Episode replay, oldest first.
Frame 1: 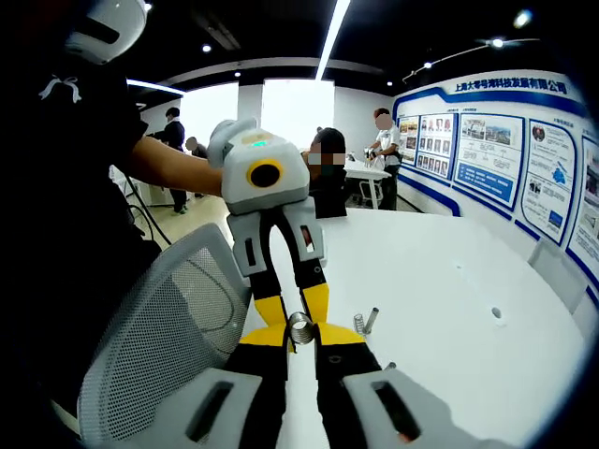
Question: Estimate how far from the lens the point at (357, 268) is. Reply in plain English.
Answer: The point at (357, 268) has a depth from the camera of 0.48 m.

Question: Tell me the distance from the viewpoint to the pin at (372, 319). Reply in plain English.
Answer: Along the camera's viewing axis, the pin at (372, 319) is 0.29 m out.

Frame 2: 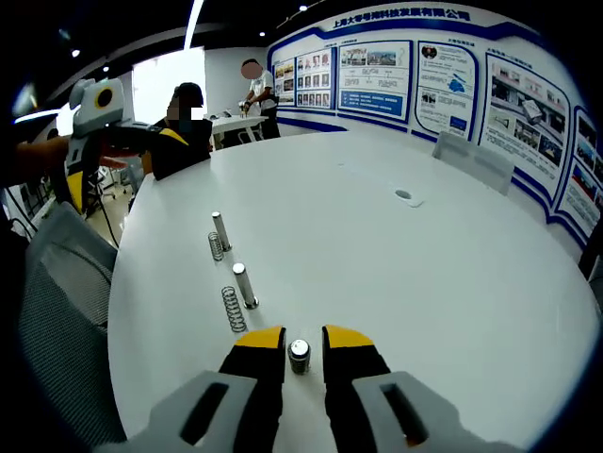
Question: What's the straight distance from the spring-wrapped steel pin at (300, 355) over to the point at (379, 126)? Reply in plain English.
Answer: Going straight from the spring-wrapped steel pin at (300, 355) to the point at (379, 126) covers 2.59 m.

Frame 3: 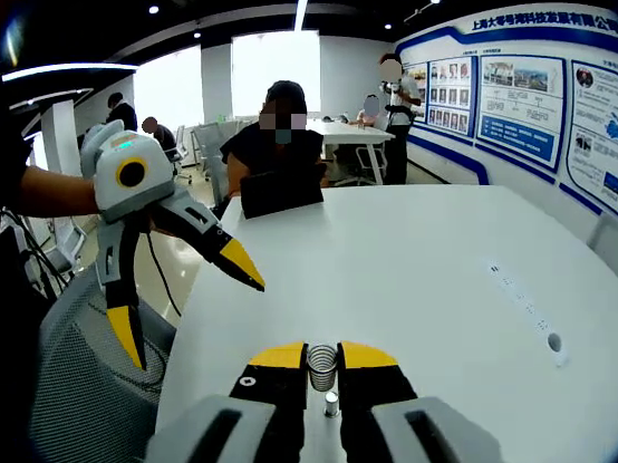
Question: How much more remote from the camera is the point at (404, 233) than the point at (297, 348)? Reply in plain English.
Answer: The difference in camera distance, the point at (404, 233) minus the point at (297, 348), is 0.41 m.

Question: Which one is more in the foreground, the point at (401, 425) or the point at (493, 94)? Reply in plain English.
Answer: From the camera's viewpoint, the closer of the point at (401, 425) and the point at (493, 94) is the point at (401, 425).

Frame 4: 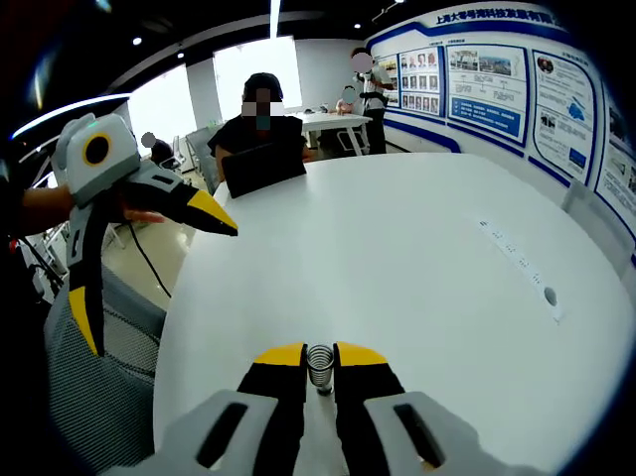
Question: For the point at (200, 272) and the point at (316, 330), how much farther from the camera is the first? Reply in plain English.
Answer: The depth of the point at (200, 272) exceeds that of the point at (316, 330) by 0.09 m.

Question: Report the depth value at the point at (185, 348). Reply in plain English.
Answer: The depth of the point at (185, 348) is 0.20 m.

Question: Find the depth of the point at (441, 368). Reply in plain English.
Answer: The point at (441, 368) sits 0.16 m from the camera.

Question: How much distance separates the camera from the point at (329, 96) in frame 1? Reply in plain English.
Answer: Seen from the camera, the point at (329, 96) in frame 1 lies at a depth of 3.80 m.

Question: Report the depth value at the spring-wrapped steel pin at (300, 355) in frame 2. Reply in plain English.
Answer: The distance from the camera to the spring-wrapped steel pin at (300, 355) in frame 2 is 0.11 m.

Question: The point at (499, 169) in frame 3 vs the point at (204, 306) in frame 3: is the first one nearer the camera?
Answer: no

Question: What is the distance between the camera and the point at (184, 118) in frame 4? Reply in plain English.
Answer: Along the camera's viewing axis, the point at (184, 118) in frame 4 is 3.13 m out.

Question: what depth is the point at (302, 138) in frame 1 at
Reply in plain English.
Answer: Measured from the camera, the point at (302, 138) in frame 1 is 4.24 m away.

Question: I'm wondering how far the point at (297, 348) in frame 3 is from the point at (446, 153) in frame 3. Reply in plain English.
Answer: The distance from the point at (446, 153) in frame 3 to the point at (297, 348) in frame 3 is 3.43 m.

